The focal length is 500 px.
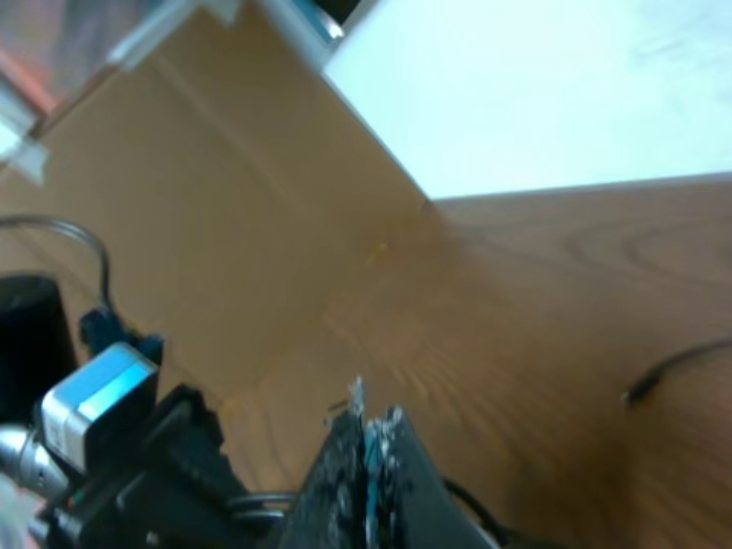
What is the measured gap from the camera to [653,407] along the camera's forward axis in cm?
35.3

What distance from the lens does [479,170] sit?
826 millimetres

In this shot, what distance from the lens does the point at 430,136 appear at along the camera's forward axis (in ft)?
2.817

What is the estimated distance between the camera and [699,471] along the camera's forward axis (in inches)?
11.85

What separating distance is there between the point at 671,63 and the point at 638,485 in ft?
1.166

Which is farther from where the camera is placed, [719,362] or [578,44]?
[578,44]

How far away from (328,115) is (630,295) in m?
0.717

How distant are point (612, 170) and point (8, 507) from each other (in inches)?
44.54

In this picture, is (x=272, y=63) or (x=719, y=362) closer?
(x=719, y=362)

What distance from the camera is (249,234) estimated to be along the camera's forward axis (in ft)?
3.166

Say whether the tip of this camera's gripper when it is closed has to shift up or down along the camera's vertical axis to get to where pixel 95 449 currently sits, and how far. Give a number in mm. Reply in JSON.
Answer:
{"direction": "down", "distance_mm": 40}

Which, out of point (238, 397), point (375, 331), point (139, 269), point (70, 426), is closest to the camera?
point (70, 426)

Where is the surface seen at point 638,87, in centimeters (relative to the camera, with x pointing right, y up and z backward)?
(26.5, 18.2, -47.9)

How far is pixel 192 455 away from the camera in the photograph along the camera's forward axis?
249mm

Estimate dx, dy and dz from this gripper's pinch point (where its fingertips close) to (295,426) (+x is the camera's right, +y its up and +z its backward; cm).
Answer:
(-10.4, -18.9, -63.3)

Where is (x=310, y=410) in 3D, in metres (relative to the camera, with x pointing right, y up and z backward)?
(-0.082, -0.201, -0.730)

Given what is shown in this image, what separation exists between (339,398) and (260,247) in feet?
1.305

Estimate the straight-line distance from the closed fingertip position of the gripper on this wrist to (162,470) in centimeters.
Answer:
18.6

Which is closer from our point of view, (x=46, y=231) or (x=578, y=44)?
(x=578, y=44)

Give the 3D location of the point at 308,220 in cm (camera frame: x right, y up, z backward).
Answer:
(-11.6, 11.0, -100.2)

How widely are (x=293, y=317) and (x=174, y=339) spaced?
0.231m

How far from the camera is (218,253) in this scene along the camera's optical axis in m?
0.950

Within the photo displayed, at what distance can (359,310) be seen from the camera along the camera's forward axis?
891 millimetres

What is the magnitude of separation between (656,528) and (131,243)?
0.878 m

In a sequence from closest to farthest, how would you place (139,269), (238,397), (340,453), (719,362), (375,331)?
1. (340,453)
2. (719,362)
3. (375,331)
4. (139,269)
5. (238,397)

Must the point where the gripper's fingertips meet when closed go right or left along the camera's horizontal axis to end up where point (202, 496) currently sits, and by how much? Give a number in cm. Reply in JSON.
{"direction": "left", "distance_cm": 7.9}

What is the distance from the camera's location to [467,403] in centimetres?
49.9
